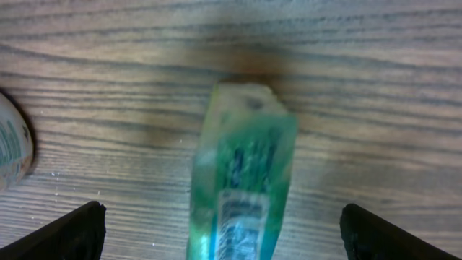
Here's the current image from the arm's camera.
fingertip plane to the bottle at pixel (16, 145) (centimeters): 3.2
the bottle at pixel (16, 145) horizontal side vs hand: left
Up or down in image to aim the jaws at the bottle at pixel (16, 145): up
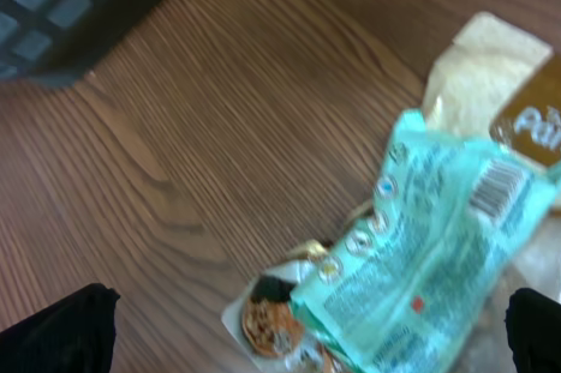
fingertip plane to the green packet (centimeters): 5.9
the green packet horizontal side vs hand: right
